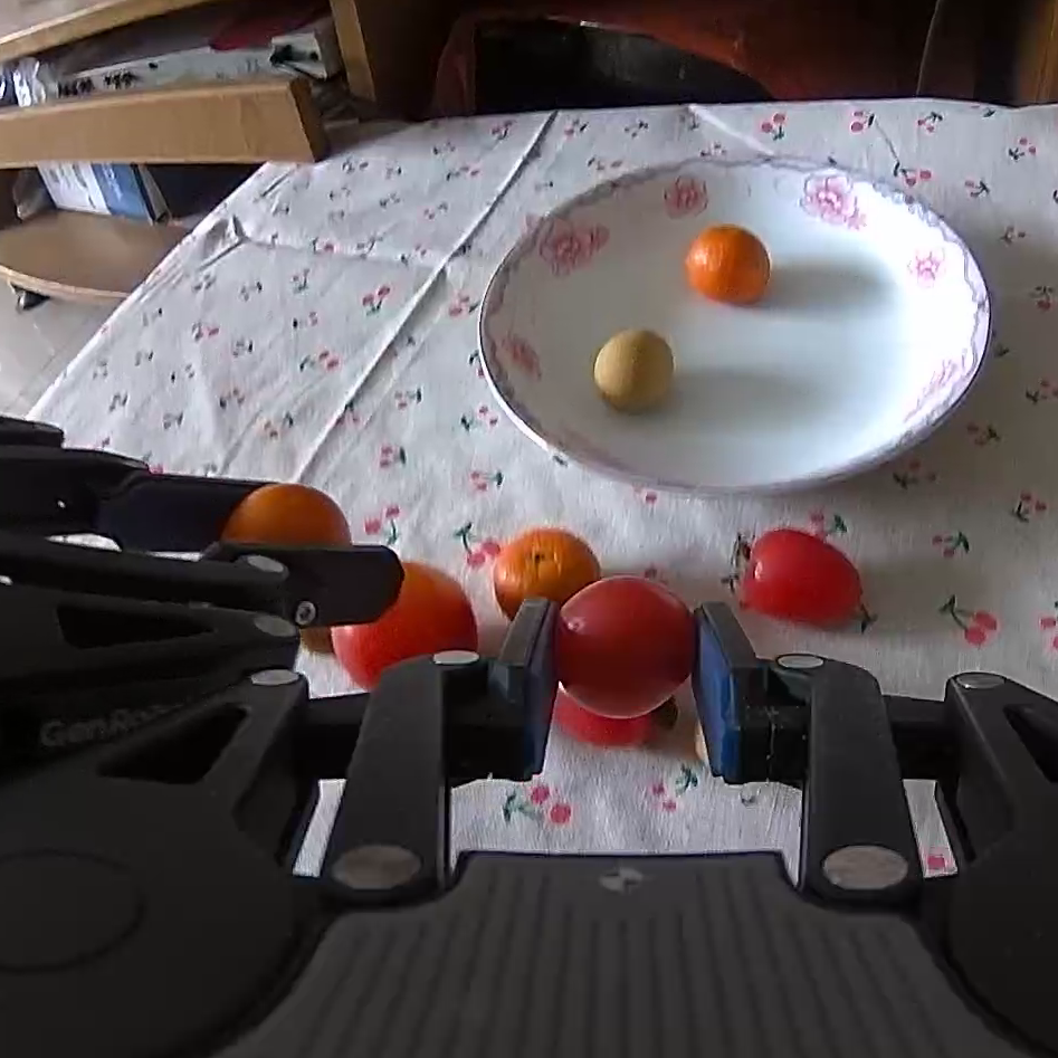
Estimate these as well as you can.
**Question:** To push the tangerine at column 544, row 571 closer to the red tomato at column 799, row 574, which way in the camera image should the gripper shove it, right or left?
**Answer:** right

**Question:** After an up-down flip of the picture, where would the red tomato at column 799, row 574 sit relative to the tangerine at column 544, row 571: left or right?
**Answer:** right

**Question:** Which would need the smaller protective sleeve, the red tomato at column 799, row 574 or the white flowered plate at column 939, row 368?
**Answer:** the red tomato

